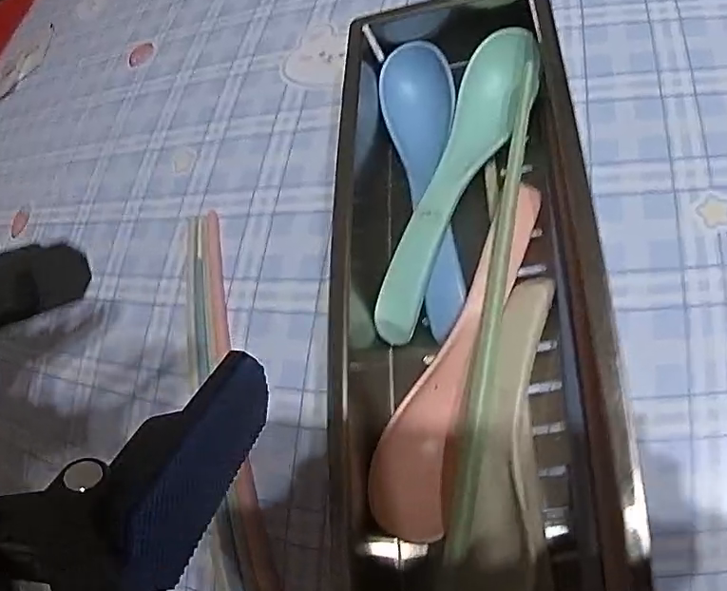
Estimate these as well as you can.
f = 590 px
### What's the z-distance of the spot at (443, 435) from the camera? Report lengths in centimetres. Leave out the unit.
20.4

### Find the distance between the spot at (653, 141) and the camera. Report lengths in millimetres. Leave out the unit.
222

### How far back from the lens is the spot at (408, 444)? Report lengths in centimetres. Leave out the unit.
20.3

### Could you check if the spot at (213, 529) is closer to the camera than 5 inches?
no

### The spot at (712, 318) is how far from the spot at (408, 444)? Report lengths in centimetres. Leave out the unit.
12.0

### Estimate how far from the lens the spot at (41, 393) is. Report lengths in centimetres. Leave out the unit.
32.2

